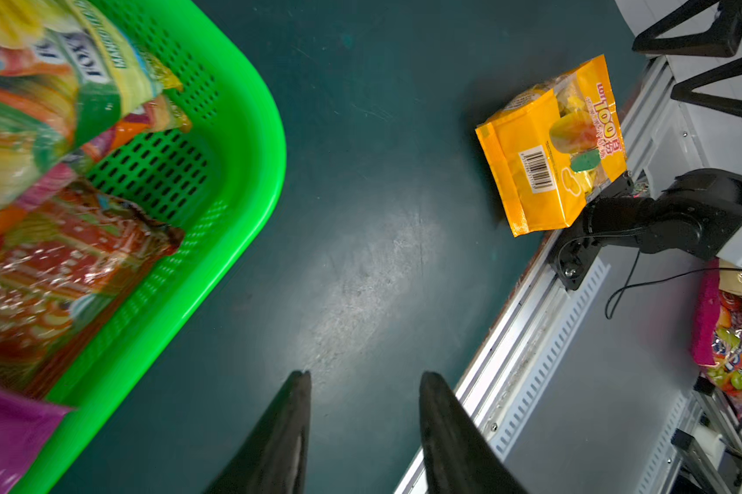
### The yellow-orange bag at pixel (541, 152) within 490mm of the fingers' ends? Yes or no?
yes

